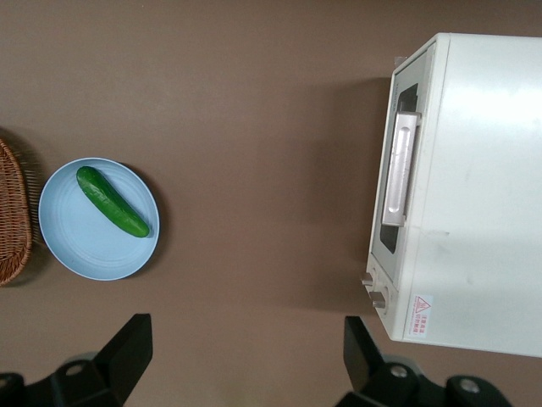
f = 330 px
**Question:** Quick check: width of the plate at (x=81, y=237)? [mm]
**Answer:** About 222 mm

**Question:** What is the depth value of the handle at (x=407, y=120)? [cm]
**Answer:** About 37.1 cm

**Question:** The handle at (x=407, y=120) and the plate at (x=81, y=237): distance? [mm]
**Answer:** About 592 mm

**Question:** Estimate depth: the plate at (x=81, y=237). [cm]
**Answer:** About 61.2 cm

